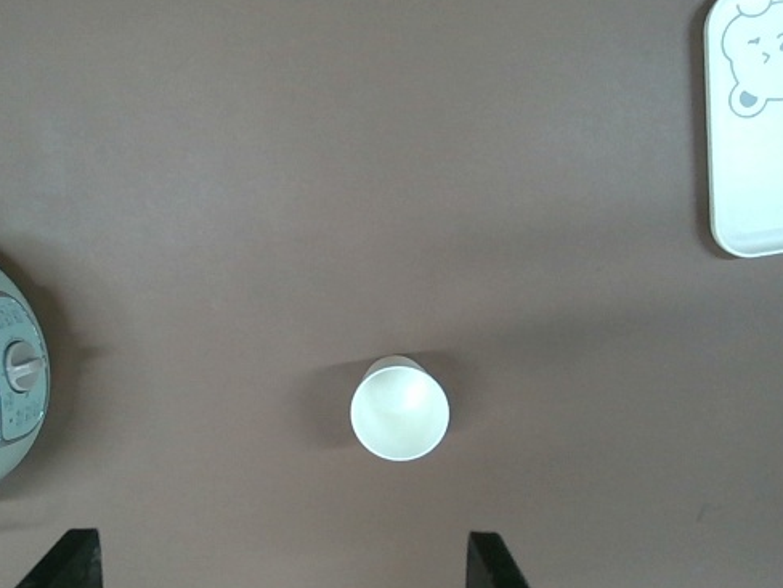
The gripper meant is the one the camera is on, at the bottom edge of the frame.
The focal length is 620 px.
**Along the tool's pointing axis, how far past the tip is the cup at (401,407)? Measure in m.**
In the gripper's forward direction, the gap from the tips to the cup at (401,407) measures 0.336 meters.

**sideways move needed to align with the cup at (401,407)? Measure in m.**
Centering the tool tip on the cup at (401,407) calls for a sideways translation of 0.073 meters to the right.

